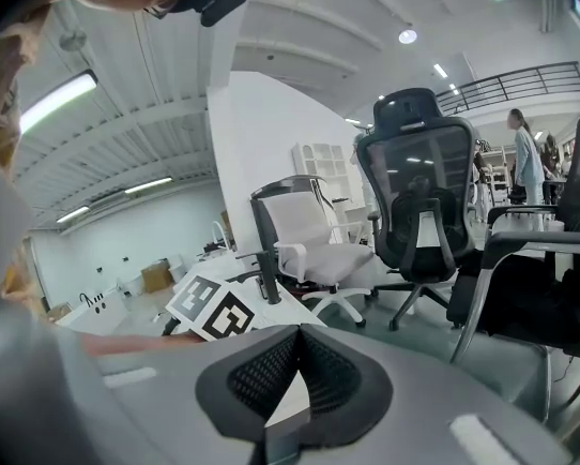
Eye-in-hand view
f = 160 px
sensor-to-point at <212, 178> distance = 14 feet
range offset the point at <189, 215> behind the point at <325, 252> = 10 feet
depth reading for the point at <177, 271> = 13 feet
